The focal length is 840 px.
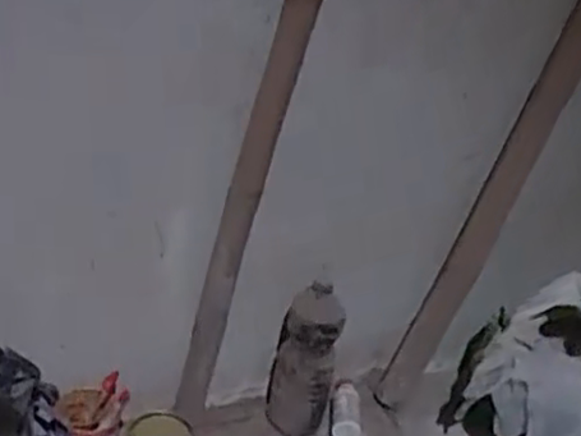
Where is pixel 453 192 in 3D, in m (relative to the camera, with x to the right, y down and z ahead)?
(0.283, -0.044, 1.494)

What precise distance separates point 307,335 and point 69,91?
0.57 metres

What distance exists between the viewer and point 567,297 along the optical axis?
1.52m

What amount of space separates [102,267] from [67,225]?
0.09 metres

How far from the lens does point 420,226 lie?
1.50m

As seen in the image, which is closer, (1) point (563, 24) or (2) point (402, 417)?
(1) point (563, 24)

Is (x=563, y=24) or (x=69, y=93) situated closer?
(x=69, y=93)

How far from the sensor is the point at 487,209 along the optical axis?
5.046 feet

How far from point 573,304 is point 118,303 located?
0.80 m

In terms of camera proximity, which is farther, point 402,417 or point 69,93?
point 402,417

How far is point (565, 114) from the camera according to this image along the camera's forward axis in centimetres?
154.3

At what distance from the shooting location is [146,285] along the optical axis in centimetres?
140.3

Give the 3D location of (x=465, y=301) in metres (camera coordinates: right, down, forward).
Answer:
(0.325, 0.155, 1.601)

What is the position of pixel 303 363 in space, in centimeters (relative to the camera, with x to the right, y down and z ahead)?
(2.2, 25.3, 146.7)

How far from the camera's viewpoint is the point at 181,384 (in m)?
1.50

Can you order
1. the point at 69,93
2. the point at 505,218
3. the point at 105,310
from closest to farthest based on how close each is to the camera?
the point at 69,93 → the point at 105,310 → the point at 505,218

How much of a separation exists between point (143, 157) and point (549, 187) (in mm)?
781

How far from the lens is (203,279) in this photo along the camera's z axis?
4.700 feet

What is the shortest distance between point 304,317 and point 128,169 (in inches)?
15.43

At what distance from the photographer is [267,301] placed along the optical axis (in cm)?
149.1

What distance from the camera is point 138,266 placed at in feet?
4.52

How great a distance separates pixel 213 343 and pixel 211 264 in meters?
0.16

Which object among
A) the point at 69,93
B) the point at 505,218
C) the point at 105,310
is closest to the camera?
the point at 69,93
